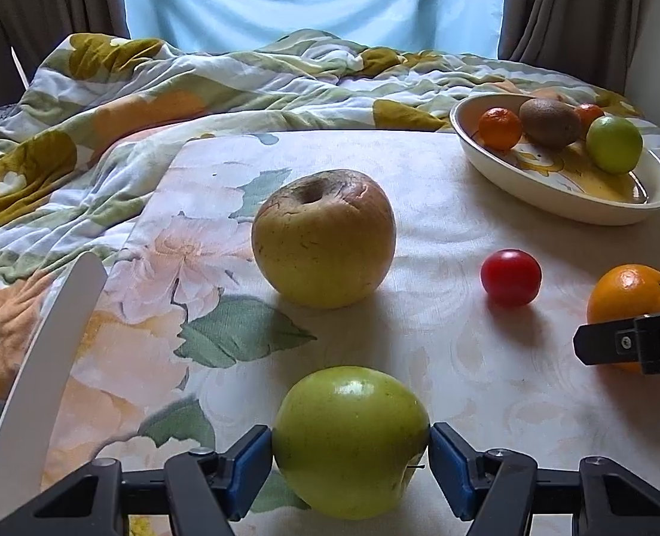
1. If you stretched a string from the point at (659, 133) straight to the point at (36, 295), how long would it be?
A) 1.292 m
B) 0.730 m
A) 1.292 m
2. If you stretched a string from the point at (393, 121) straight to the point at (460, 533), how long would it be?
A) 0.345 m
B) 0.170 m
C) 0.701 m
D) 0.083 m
C) 0.701 m
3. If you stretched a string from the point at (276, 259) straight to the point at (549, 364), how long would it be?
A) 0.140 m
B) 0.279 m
A) 0.140 m
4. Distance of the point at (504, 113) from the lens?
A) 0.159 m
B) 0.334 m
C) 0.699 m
B) 0.334 m
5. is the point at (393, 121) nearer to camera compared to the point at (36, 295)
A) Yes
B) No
B) No
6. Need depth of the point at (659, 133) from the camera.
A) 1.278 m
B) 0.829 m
B) 0.829 m
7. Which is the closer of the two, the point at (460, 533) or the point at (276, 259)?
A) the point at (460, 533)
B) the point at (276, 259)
A) the point at (460, 533)
